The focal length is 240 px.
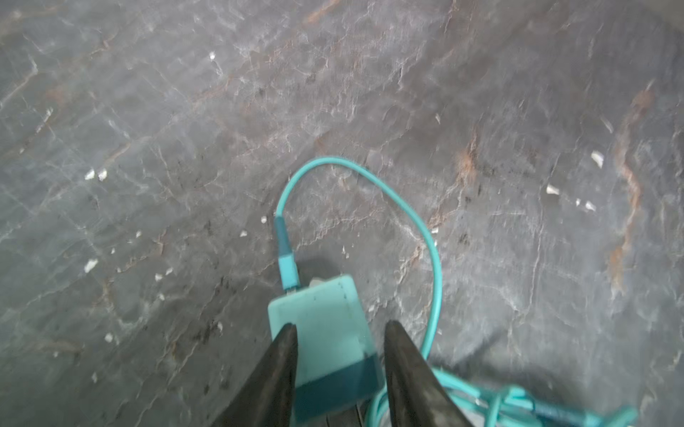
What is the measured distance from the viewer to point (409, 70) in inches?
7.39

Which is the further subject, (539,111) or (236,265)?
(539,111)

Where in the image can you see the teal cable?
(330,159)

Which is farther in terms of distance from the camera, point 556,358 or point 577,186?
point 577,186

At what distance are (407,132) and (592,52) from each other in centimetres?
19.0

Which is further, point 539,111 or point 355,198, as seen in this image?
point 539,111

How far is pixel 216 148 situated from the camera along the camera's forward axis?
0.16 metres

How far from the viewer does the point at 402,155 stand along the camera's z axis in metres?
0.16

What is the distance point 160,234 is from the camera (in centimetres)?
13.6

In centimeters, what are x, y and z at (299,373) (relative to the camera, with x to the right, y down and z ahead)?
(-1.7, 6.3, 9.3)

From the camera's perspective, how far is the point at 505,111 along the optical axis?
0.18 metres

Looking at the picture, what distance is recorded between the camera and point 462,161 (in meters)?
0.16

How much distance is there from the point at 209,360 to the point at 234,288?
0.03 m

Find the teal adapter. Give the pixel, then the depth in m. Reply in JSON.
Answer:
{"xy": [330, 343], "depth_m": 0.098}

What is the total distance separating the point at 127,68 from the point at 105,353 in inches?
7.00

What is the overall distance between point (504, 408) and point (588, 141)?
0.583 ft

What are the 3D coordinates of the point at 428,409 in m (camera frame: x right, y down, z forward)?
(0.020, 0.046, 0.056)

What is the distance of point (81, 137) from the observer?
155 mm

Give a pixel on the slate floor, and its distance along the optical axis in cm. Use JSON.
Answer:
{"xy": [166, 129], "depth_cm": 16.0}

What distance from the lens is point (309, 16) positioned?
0.20m
